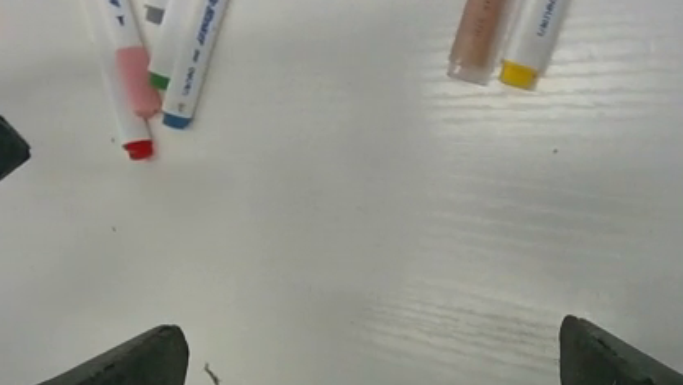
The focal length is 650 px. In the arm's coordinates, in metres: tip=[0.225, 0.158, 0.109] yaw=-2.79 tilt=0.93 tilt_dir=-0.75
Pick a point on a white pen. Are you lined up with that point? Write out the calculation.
White pen: pixel (538, 27)
Going straight down, the gripper lands at: (509, 291)
Gap right in the picture ≈ 0.013 m
Gap up in the picture ≈ 0.085 m
Picture right, in the arm's axes = (cos(yaw), sin(yaw)) = (cos(-2.79), sin(-2.79)) = (-0.939, -0.344)
Picture up, in the arm's axes = (-sin(yaw), cos(yaw)) = (0.344, -0.939)
Move = gap right × picture right + gap up × picture up = 0.013 × (-0.939, -0.344) + 0.085 × (0.344, -0.939) = (0.017, -0.084) m
New position = tip + move = (0.225, 0.158) + (0.017, -0.084) = (0.242, 0.074) m
Length of the move = √(0.017² + (-0.084)²) = 0.086 m
Lined up (within 0.02 m)? 0.086 ≥ 0.02, so no
